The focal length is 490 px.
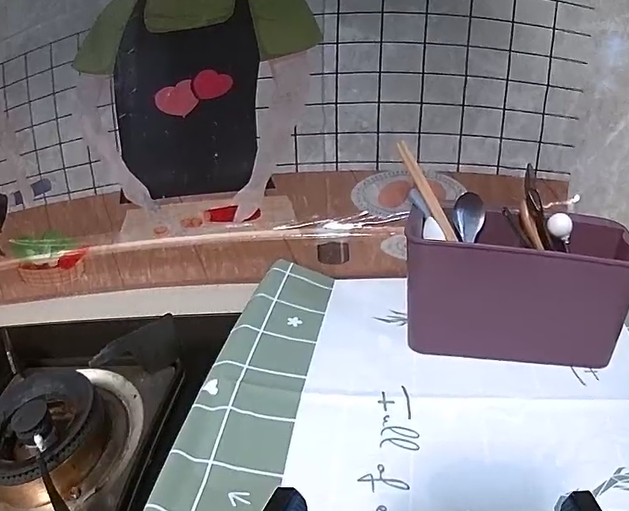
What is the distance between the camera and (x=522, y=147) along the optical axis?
1.483 feet

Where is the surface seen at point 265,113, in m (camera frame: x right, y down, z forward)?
(-0.053, -0.144, 0.476)

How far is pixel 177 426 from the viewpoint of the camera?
1.084 ft

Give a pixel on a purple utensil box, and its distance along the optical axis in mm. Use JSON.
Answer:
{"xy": [521, 300], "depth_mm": 345}

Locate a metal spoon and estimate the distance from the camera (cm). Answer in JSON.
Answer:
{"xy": [467, 214], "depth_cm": 39.5}

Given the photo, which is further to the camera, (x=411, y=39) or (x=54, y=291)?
(x=54, y=291)

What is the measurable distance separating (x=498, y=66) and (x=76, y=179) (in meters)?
0.470

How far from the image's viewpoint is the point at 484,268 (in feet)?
1.123

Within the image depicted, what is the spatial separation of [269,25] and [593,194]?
375 millimetres

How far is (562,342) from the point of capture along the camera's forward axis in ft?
1.149

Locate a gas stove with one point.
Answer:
[35,459]

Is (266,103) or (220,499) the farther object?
(266,103)

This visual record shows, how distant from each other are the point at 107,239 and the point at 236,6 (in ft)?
0.977

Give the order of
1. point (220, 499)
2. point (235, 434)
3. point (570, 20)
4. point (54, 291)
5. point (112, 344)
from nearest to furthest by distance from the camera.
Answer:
point (220, 499) → point (235, 434) → point (112, 344) → point (570, 20) → point (54, 291)

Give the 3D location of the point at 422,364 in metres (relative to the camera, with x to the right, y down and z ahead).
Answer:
(0.087, 0.088, 0.378)

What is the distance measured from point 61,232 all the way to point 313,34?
374mm

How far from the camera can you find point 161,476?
275 mm

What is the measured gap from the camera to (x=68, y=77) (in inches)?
18.87

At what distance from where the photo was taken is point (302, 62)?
17.77 inches

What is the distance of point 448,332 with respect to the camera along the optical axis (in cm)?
37.6
